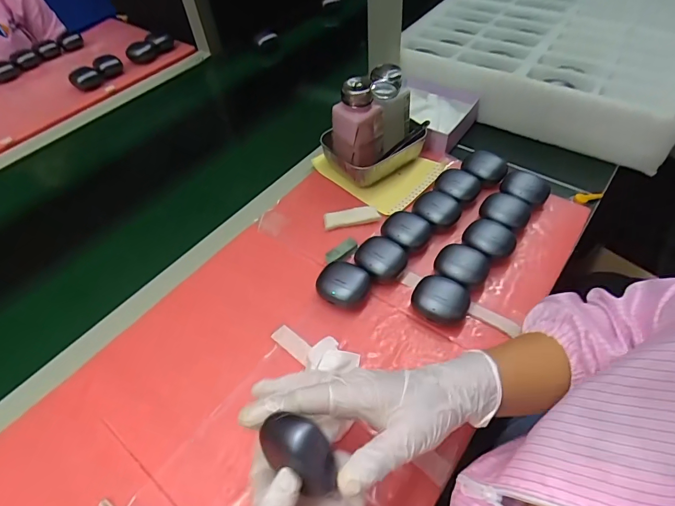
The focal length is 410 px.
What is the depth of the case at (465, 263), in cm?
45.9
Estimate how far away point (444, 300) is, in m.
0.418
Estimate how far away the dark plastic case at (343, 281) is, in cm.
45.0
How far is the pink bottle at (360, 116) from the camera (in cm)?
52.6
